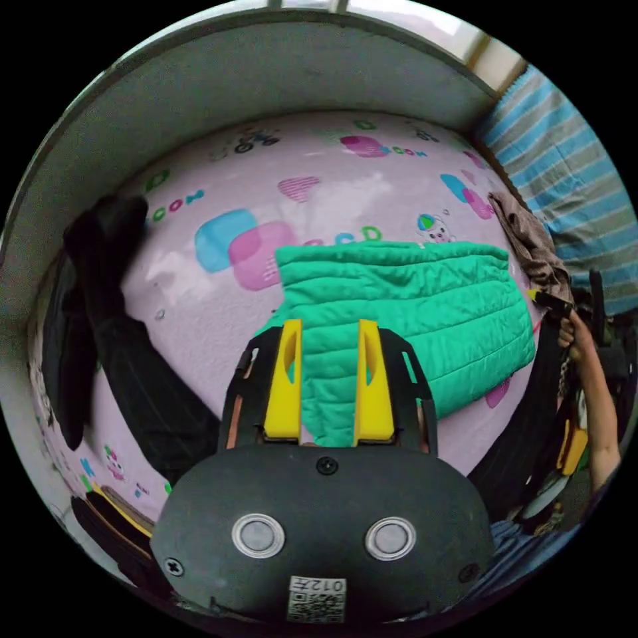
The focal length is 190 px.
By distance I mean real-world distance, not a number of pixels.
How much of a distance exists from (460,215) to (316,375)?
1.609 feet

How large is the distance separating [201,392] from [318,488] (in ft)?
0.86

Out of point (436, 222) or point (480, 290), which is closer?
point (480, 290)

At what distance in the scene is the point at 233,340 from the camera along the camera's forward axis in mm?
245

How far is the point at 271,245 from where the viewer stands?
268mm

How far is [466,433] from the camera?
263 mm

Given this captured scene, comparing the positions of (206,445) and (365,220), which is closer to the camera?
(206,445)

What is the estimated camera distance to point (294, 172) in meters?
0.29

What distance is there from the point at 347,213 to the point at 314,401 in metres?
0.30

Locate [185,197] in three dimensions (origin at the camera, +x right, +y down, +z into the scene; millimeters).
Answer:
(-282, -262, 267)

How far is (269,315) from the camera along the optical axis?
25.4cm

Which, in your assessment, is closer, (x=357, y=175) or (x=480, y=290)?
(x=480, y=290)

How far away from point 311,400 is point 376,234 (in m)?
0.28

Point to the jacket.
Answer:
(406, 319)

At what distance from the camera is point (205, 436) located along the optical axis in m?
0.17

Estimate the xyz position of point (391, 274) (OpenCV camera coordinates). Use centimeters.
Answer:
(8.4, -6.1, 21.5)

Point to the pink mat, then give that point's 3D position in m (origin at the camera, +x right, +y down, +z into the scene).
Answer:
(219,312), at (-0.149, -0.018, 0.247)

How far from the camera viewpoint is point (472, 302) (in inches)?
8.50

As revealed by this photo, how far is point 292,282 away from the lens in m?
0.20
